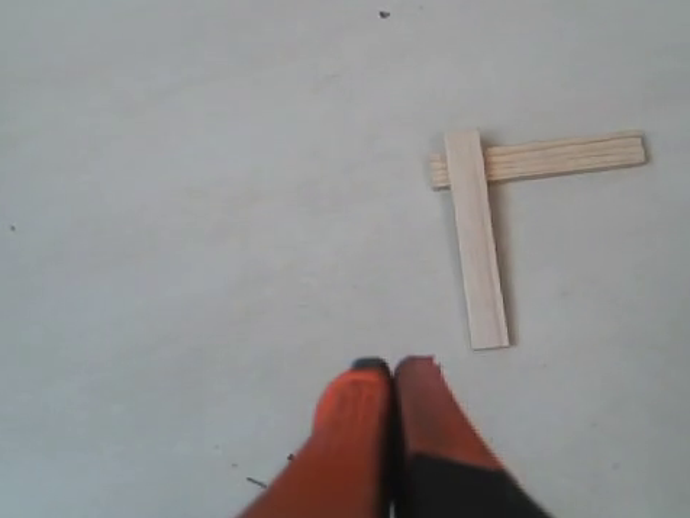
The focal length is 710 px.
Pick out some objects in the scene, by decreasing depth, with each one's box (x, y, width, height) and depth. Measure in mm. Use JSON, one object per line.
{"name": "wooden stick", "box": [431, 131, 216, 59], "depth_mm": 376}
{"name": "wooden stick", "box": [445, 131, 64, 219], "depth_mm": 353}

